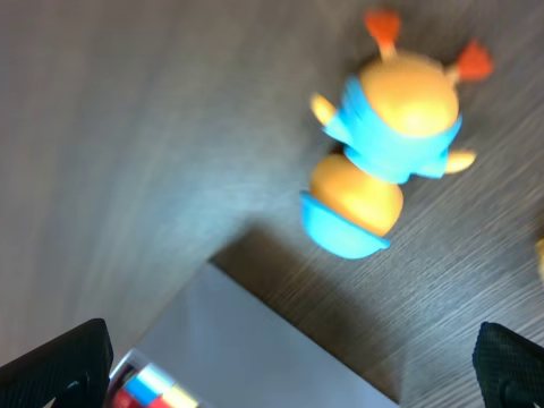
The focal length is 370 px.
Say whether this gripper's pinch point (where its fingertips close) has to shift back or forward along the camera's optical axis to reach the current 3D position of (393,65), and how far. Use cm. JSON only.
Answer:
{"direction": "forward", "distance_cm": 5.9}

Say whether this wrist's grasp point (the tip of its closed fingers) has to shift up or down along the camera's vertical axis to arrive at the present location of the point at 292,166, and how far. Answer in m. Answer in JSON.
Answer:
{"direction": "up", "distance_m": 0.058}

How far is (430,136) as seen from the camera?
15.1cm

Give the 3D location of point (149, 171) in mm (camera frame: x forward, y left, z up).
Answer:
(266, 86, 23)

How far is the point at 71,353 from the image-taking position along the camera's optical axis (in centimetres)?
8.1

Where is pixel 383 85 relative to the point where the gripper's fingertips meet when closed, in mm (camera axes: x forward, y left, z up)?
(56, -41, 84)

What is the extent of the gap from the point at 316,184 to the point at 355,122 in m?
0.039

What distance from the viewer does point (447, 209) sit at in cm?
20.4

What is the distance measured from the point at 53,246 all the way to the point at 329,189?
0.277 meters

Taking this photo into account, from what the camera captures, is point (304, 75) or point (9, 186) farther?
point (9, 186)

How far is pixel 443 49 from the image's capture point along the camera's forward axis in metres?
0.172

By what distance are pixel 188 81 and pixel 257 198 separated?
3.32 inches

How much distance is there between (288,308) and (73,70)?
0.730 feet

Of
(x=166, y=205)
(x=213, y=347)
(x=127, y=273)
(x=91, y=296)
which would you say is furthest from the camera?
(x=91, y=296)

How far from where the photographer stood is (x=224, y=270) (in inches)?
11.09

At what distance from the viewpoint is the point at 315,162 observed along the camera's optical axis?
0.220m

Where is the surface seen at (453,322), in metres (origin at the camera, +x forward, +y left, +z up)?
(0.234, -0.120, -0.078)

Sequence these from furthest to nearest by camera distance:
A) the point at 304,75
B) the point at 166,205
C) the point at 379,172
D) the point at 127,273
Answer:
the point at 127,273 > the point at 166,205 > the point at 304,75 > the point at 379,172

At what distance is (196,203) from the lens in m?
0.264

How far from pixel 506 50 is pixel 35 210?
359 millimetres

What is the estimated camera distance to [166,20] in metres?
0.215

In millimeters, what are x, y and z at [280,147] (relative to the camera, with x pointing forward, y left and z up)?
(224, -6, 34)

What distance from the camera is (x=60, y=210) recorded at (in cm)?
31.5

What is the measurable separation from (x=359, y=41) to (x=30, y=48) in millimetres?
220

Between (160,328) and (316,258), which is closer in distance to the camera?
(160,328)

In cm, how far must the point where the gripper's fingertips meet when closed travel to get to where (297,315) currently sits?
18.9

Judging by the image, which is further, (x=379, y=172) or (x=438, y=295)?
(x=438, y=295)
